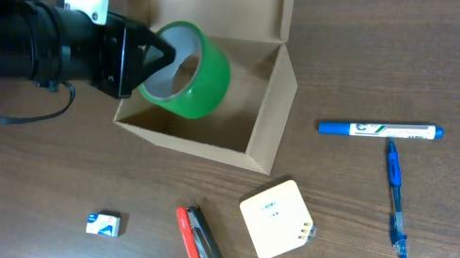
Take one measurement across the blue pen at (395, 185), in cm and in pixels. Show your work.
Real span ≈ 13.1 cm
Edges: (394, 143), (399, 256)
Apparent span = √((399 − 394)² + (256 − 143)²) = 113 px
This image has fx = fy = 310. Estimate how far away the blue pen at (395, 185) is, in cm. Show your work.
Depth = focal length × real span / apparent span = 310 × 13.1 / 113 = 35.9 cm
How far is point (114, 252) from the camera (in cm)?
46.7
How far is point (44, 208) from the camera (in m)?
0.535
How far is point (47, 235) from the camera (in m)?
0.519
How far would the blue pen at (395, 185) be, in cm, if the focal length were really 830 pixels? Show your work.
Depth = focal length × real span / apparent span = 830 × 13.1 / 113 = 96.2 cm
